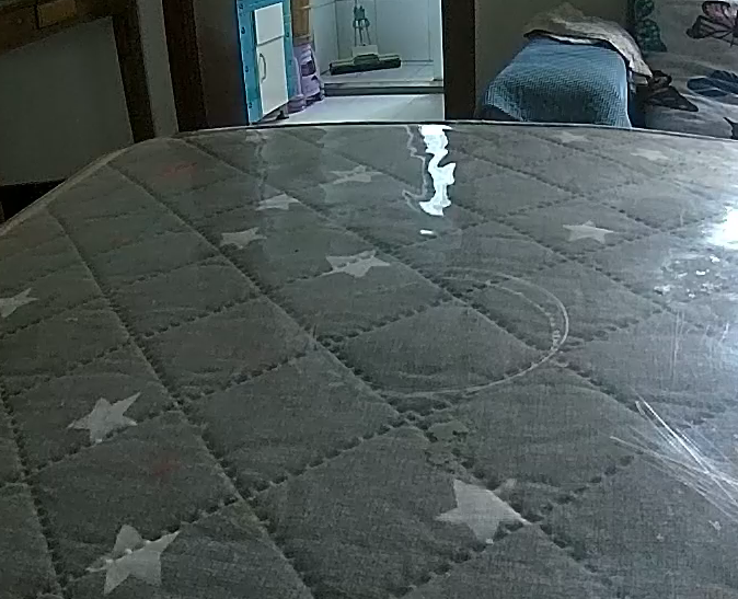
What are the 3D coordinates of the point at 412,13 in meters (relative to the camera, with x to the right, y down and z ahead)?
(0.177, -1.477, 3.999)

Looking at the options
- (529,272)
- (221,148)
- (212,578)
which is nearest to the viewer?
(212,578)

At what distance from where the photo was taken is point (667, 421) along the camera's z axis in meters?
0.222

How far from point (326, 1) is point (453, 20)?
7.745 feet

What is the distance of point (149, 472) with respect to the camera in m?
0.225

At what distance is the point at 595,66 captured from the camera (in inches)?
51.69

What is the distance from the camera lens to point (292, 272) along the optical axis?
337 millimetres

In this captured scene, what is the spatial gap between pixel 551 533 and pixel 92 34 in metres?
2.385

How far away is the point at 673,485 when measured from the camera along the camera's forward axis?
19.6cm

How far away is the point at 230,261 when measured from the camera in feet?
1.174

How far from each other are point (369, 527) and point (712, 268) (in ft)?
0.643

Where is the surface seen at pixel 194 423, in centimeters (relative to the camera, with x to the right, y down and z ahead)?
(-5.4, 3.6, 24.5)

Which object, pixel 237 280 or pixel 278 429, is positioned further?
pixel 237 280

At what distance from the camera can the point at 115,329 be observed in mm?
310

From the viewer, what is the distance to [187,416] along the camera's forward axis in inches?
9.79

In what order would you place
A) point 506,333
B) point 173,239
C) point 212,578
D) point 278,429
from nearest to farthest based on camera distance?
point 212,578
point 278,429
point 506,333
point 173,239

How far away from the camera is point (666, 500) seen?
0.630 ft

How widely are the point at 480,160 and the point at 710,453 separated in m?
0.283

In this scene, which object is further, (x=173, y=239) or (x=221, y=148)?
(x=221, y=148)

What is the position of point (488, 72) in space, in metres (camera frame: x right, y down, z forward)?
(0.282, -0.577, 1.980)

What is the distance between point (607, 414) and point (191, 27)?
2226 millimetres

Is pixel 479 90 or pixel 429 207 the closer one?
pixel 429 207

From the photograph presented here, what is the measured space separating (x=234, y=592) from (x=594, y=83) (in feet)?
3.896
